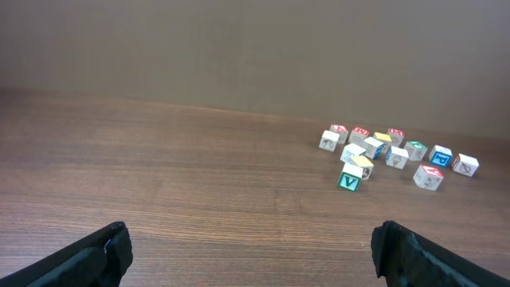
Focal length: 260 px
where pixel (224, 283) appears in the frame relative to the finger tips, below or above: below
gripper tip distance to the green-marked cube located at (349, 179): 349 millimeters
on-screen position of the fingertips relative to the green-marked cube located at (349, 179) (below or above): below
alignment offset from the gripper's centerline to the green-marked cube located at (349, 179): right 149 millimeters and down 158 millimeters
